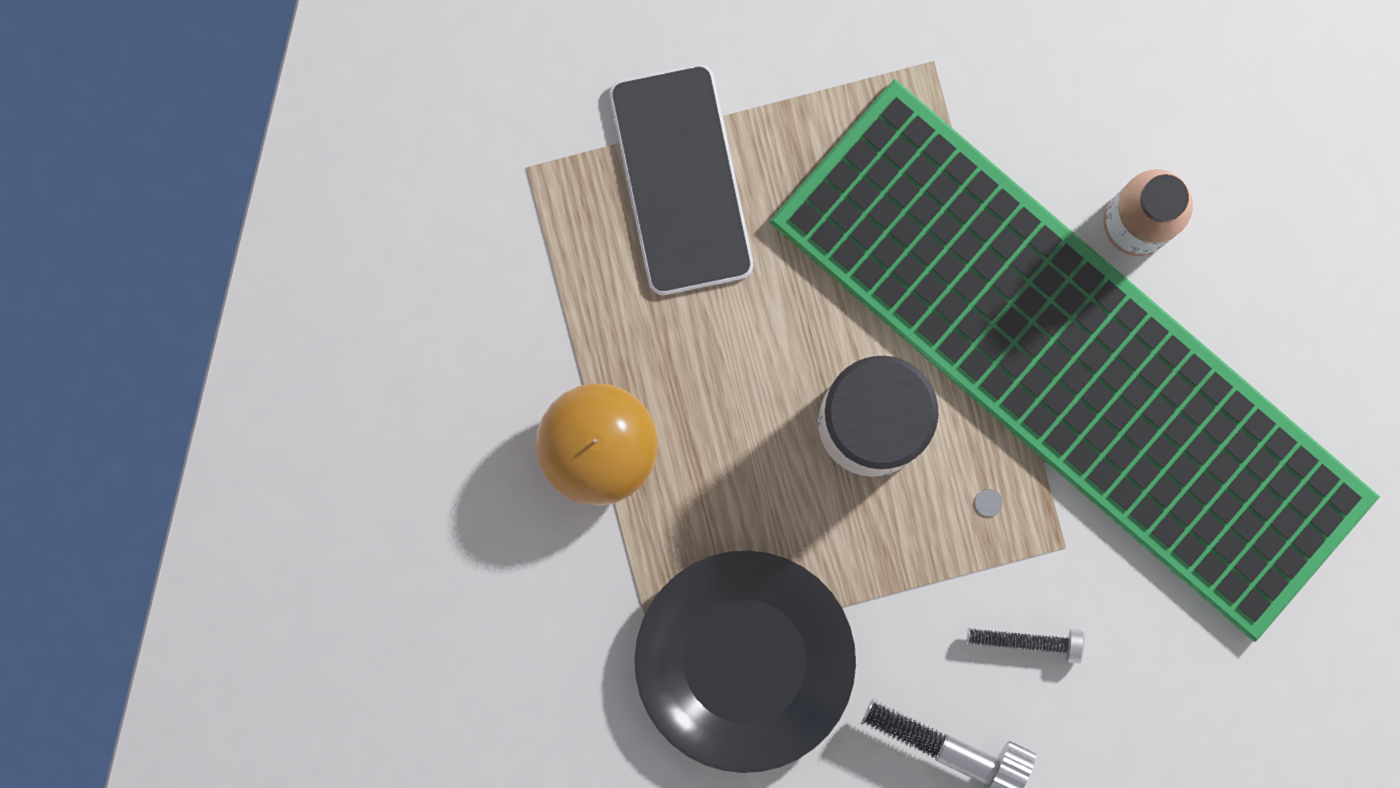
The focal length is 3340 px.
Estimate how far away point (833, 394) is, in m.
2.16
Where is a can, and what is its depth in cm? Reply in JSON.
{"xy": [878, 416], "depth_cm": 215.8}
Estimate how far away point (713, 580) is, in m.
2.25
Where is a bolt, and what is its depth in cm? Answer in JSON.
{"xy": [955, 750], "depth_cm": 222.1}
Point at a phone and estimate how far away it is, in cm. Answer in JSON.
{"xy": [681, 179], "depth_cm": 227.1}
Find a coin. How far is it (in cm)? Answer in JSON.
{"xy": [988, 502], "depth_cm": 226.3}
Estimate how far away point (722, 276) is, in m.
2.27
